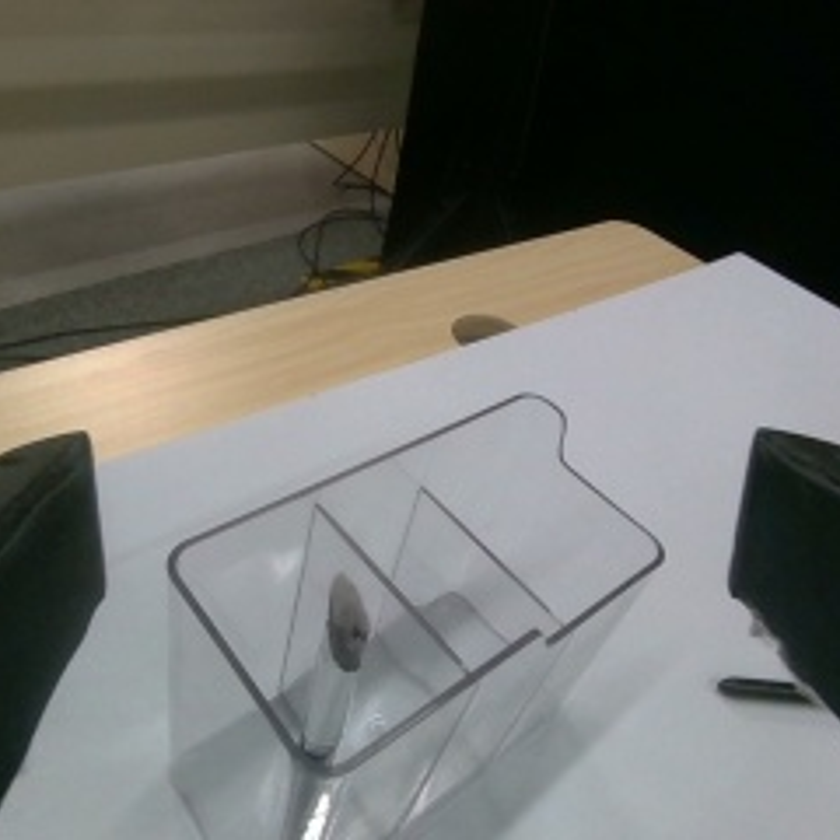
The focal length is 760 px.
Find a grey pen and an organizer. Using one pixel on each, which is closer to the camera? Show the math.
Grey pen: at (348, 624), depth ≈ 10.9 cm
Organizer: at (491, 561), depth ≈ 20.8 cm
Depths: 10.9 < 20.8
Closer to the camera: grey pen
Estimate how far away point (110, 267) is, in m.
1.646
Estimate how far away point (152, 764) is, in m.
0.229
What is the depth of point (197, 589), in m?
0.176
